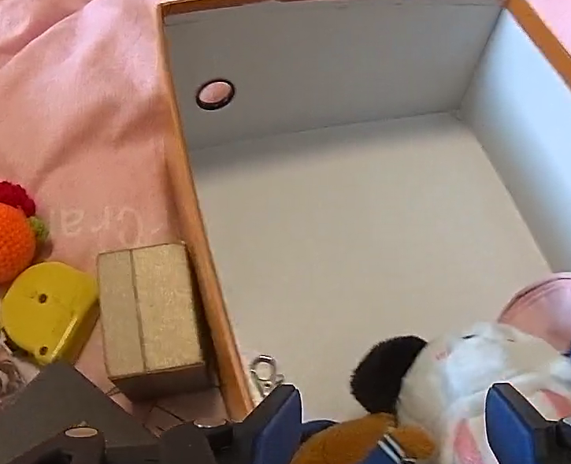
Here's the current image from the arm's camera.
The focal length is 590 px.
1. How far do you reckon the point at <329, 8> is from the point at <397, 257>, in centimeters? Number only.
14.6
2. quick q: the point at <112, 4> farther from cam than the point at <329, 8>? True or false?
True.
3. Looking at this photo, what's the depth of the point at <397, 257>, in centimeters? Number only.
33.6
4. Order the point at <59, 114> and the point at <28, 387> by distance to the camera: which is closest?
point at <28, 387>
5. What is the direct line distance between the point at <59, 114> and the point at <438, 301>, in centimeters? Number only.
25.0
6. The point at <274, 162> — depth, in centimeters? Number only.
36.3
